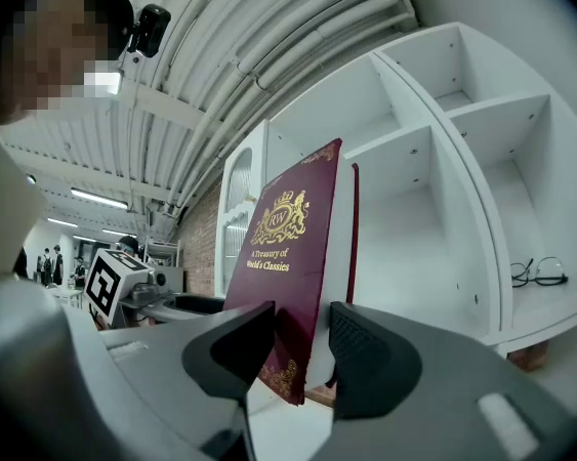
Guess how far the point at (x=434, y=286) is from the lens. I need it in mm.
It's 276 mm away.

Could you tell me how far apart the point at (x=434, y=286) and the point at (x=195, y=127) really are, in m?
Around 1.944 m.

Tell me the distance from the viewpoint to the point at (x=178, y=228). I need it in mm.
That's 3305 mm.

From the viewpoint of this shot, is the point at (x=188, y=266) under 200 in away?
Yes

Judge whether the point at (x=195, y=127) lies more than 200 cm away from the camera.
No

